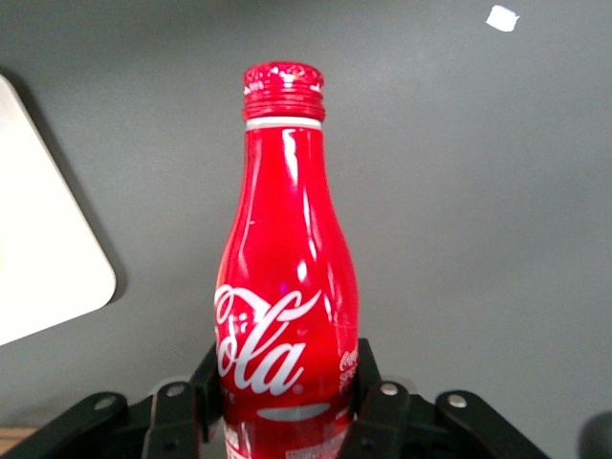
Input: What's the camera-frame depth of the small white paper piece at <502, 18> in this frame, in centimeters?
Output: 37.2 cm
